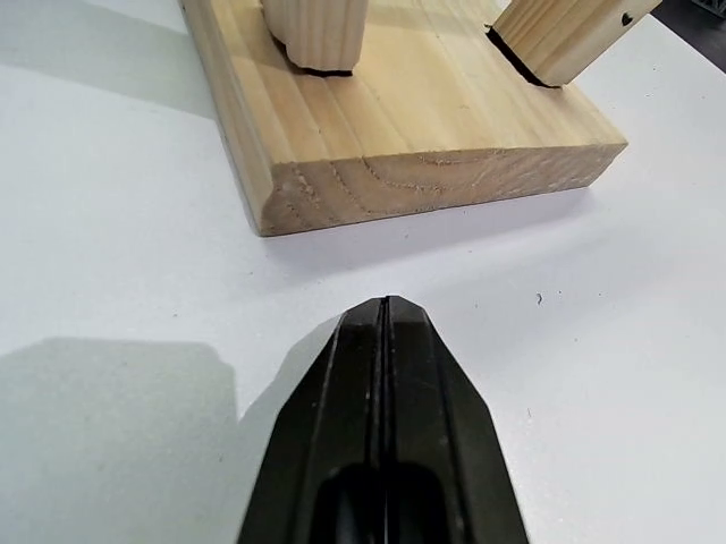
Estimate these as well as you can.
> What distance separates the surface at column 74, row 221 from the camera?
9.0 cm
> What is the Euclidean distance between the surface at column 74, row 221 and the surface at column 32, row 211?
1.0 cm
> Please determine how far apart the surface at column 229, row 298 and the surface at column 279, row 66 are.
6.9 cm
> What is the distance between the surface at column 555, row 151 and the surface at column 220, row 300, measured point to point?
14.6 cm
